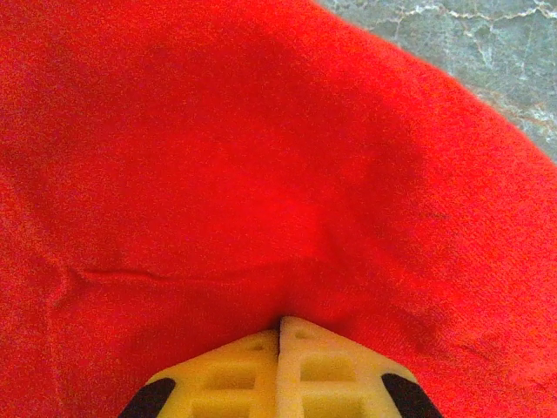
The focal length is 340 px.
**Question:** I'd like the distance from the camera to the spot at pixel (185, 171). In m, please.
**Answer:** 0.085

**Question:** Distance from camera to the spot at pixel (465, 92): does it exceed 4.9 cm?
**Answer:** Yes

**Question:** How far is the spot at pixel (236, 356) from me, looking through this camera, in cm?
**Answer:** 7.3

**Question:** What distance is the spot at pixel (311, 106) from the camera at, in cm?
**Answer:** 8.3

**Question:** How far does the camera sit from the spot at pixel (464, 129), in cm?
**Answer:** 8.8

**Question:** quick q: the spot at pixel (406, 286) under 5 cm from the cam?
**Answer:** No

